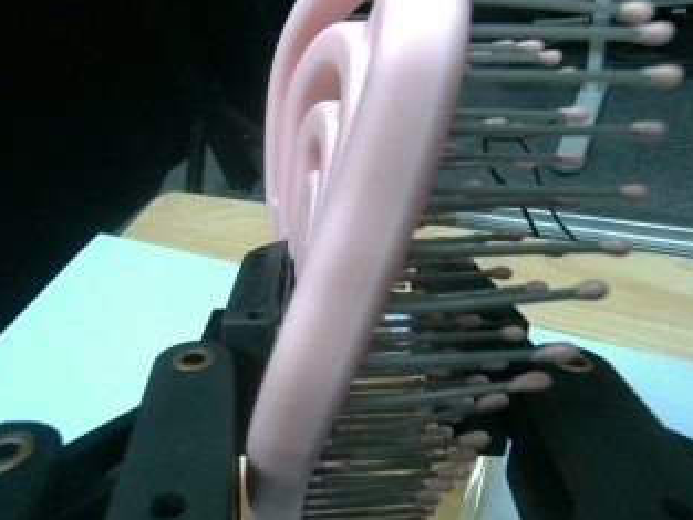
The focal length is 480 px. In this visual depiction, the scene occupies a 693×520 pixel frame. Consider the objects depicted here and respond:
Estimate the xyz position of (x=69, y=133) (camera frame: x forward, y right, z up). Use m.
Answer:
(1.077, -0.654, 0.299)

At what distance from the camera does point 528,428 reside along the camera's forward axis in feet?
0.22

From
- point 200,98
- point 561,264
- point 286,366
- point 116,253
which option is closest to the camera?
point 286,366

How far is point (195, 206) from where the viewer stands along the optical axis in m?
0.52

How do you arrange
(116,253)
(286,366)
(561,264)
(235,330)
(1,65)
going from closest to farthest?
(286,366) → (235,330) → (561,264) → (116,253) → (1,65)

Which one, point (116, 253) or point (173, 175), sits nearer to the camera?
point (116, 253)

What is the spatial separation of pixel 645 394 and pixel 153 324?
339mm

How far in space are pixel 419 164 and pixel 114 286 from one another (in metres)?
0.44

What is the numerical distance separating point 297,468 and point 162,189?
150.0 centimetres

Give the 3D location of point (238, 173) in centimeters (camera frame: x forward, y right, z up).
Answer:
(153.4, -35.3, 28.0)

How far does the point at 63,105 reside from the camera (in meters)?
1.04

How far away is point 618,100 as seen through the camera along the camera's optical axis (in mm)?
1426

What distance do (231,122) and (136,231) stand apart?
0.99 meters

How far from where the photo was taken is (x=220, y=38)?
4.391ft

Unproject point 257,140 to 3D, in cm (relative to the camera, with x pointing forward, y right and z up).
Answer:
(144.5, -27.1, 36.4)

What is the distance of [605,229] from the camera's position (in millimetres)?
1104

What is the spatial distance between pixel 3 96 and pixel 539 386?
1.17 meters

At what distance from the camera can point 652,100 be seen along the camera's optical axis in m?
1.39

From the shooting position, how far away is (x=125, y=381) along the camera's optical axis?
350 millimetres

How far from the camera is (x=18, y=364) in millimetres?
387

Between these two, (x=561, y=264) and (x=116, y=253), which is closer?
(x=561, y=264)

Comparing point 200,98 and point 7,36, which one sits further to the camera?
point 200,98

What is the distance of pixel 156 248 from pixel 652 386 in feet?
1.32
